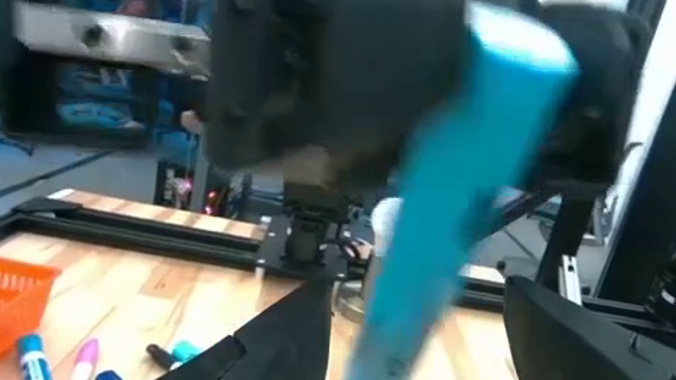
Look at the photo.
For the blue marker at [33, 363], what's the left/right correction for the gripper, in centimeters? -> Looks like 27.9 cm left.
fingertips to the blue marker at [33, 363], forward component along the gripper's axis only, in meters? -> Estimated 0.202 m.
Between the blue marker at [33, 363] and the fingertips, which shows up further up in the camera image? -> In the camera image, the fingertips appear further up.
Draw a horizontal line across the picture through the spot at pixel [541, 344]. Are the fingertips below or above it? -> The fingertips appear above the spot at pixel [541, 344] in the picture.
